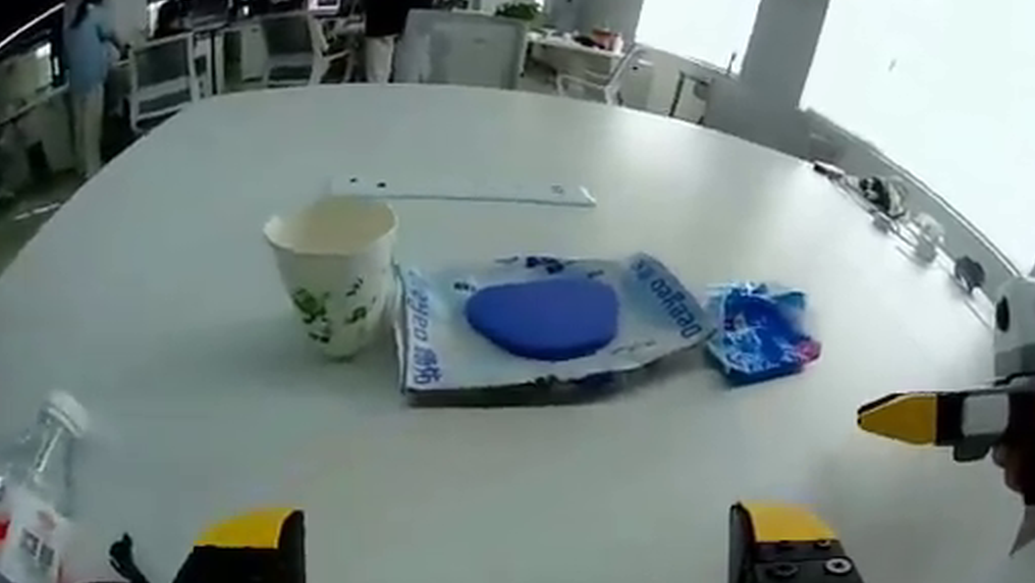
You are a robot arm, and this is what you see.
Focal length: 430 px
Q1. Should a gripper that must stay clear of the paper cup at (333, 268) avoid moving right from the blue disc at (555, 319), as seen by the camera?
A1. no

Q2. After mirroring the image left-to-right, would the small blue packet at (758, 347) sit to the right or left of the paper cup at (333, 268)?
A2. left

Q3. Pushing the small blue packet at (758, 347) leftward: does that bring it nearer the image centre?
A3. yes

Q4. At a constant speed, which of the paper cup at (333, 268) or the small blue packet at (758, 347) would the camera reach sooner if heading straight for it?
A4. the paper cup

